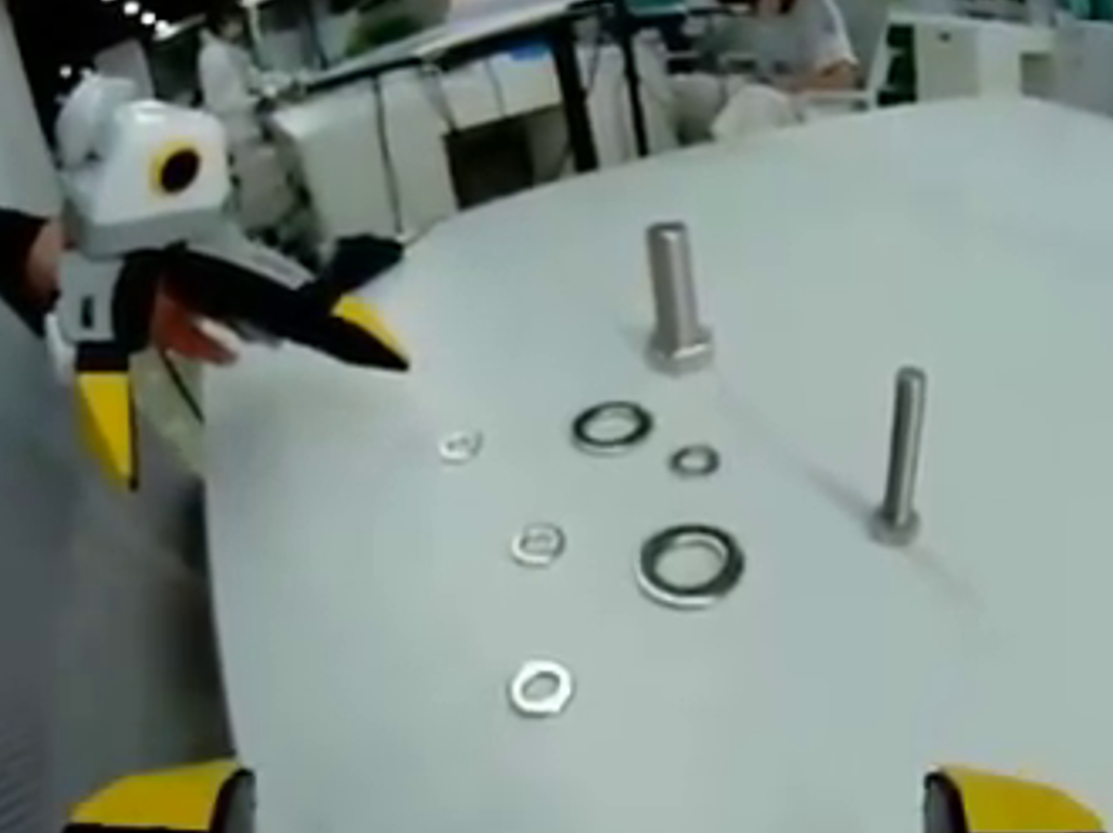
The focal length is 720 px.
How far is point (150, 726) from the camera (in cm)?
21.1
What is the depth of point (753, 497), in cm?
25.3
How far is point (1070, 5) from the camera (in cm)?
250.9
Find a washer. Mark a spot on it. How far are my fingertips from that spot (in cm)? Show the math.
Where the fingertips would meet: at (580, 794), depth ≈ 12.5 cm
Washer: at (672, 537), depth ≈ 24.5 cm
Forward = object depth - fingertip depth = 24.5 - 12.5 = 12.0 cm
Right of the fingertips ≈ 3.5 cm
Down from the fingertips ≈ -3.7 cm
Distance = √(forward² + right² + down²) = √(12.0² + 3.5² + (-3.7)²) = 13.0 cm
